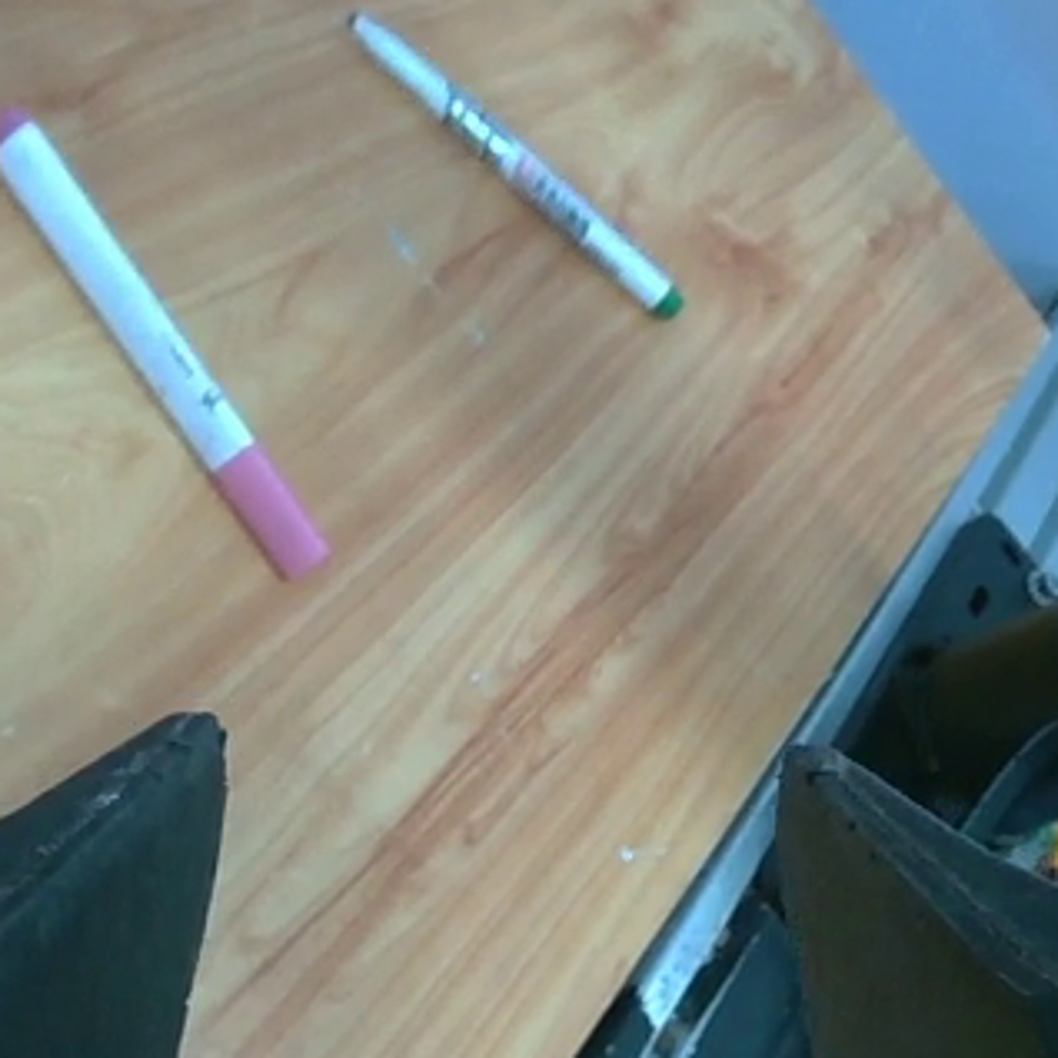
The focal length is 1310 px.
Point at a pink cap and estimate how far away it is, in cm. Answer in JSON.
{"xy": [257, 490], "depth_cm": 29.4}
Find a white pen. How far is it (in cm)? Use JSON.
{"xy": [470, 124], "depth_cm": 38.0}
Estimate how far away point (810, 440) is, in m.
0.437
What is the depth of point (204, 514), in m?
0.293
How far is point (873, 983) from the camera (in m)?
0.109
